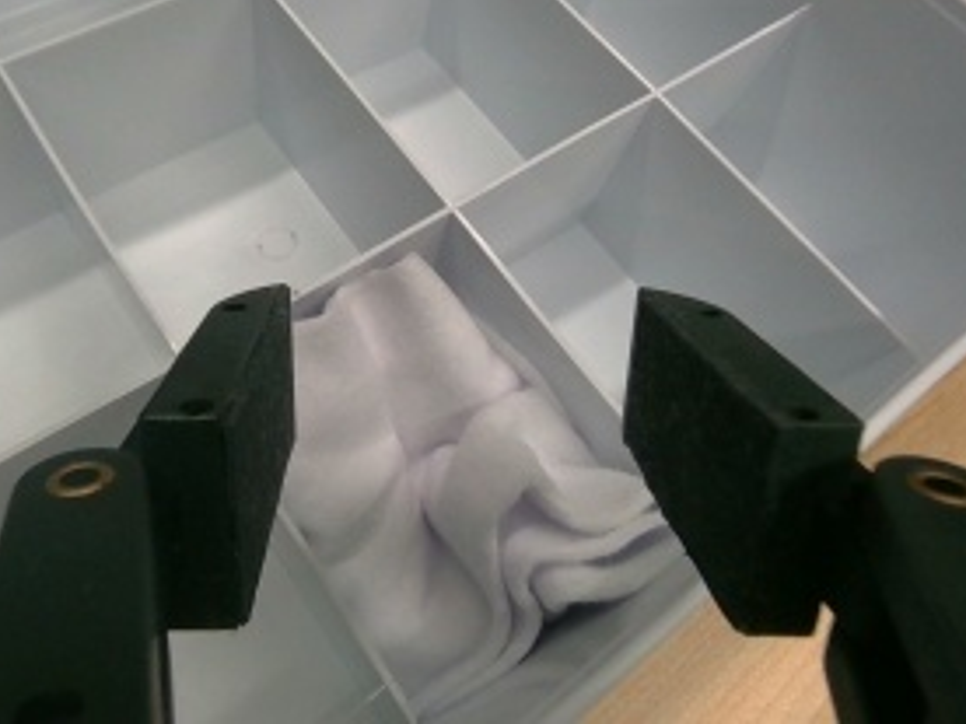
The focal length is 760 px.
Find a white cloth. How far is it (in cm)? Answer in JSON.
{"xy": [474, 529], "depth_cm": 20.2}
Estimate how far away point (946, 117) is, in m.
0.245
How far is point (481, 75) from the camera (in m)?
0.316
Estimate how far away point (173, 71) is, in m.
0.260
